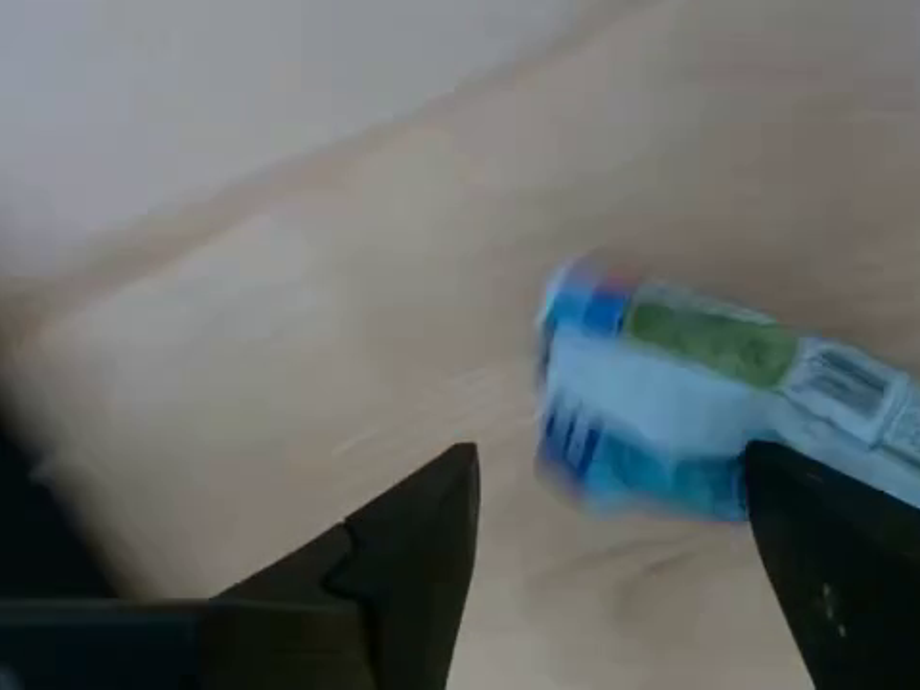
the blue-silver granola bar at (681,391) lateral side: right
